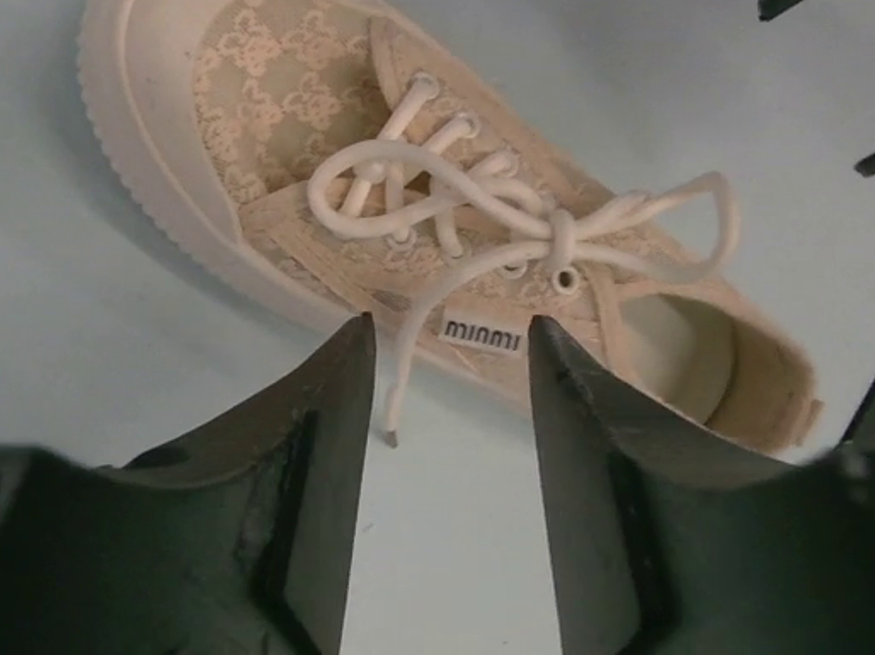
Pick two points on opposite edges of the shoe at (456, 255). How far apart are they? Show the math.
Physical size ≈ 23.0 cm
Opposite edges: (79, 54), (800, 438)
Size in the image = sqrt((800 - 79)^2 + (438 - 54)^2) = 817 px
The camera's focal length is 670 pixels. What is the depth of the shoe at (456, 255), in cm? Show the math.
Depth = focal length * physical size / size in the image = 670 * 23.0 / 817 = 18.9 cm
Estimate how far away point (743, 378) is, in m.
0.236
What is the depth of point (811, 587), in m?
0.037
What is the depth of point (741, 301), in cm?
20.6
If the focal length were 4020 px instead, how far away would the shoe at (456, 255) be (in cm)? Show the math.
Depth = focal length * physical size / size in the image = 4020 * 23.0 / 817 = 113.2 cm
